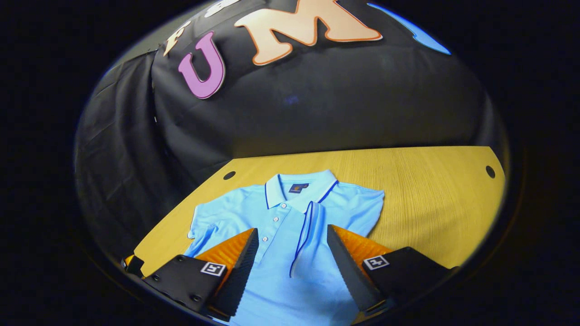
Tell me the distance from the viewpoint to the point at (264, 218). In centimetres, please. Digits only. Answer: 26.5
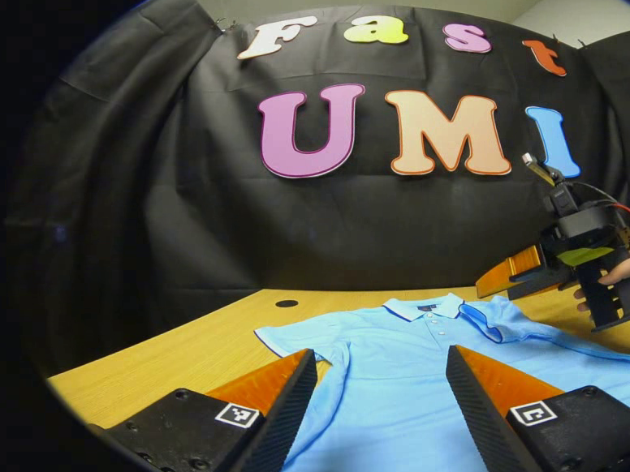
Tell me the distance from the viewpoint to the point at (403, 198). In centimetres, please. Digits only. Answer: 61.4
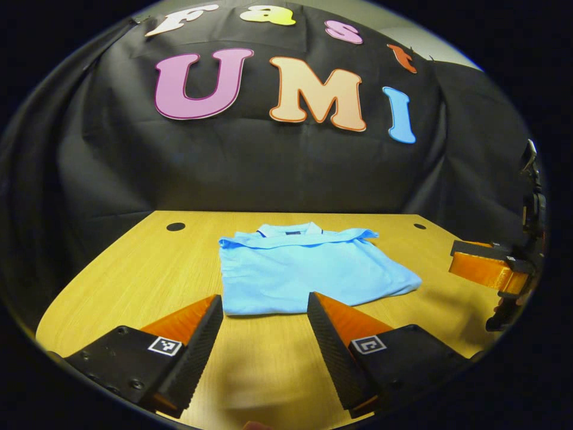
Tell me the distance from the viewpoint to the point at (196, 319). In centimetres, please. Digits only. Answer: 9.0
